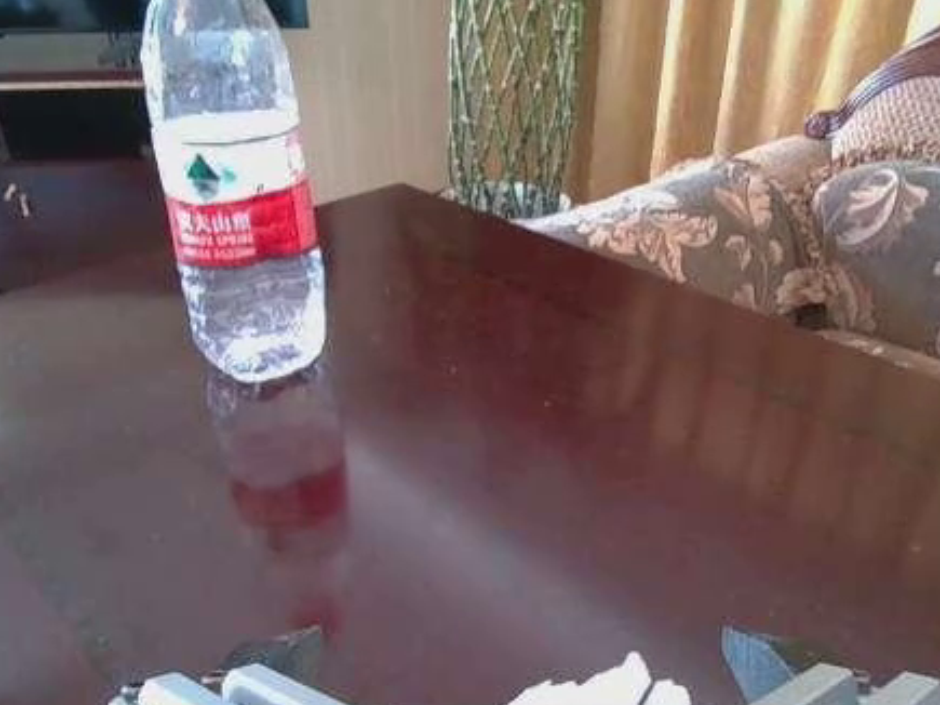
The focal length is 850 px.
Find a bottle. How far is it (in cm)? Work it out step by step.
Pixel: (217, 65)
Opposite edges: (158, 161), (299, 138)
Size in the image = sqrt((299 - 158)**2 + (161 - 138)**2) = 143 px
Actual size ~ 6.2 cm
Depth = focal length * actual size / size in the image = 850 * 6.2 / 143 = 36.9 cm
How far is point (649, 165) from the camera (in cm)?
250.6
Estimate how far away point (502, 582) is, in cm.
31.1
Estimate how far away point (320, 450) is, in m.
0.381
